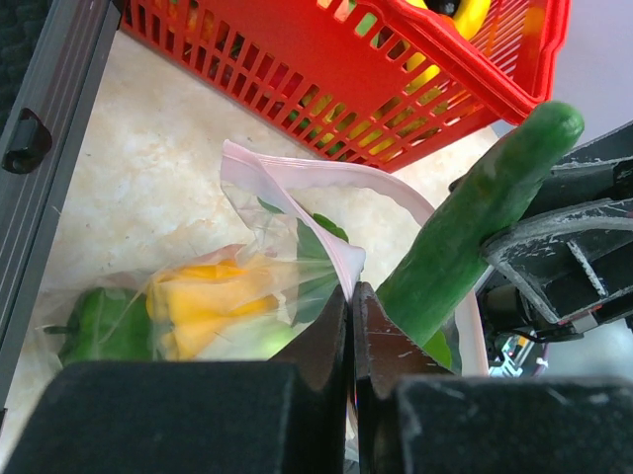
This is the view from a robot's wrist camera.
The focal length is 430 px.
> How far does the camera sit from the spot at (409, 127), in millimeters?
395 mm
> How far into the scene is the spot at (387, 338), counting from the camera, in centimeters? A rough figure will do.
10 cm
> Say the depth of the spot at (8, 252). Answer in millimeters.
206 mm
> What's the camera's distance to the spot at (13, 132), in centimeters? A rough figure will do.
21 cm
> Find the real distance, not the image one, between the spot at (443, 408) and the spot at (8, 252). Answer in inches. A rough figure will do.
9 in
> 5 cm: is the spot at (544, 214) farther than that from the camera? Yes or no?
yes
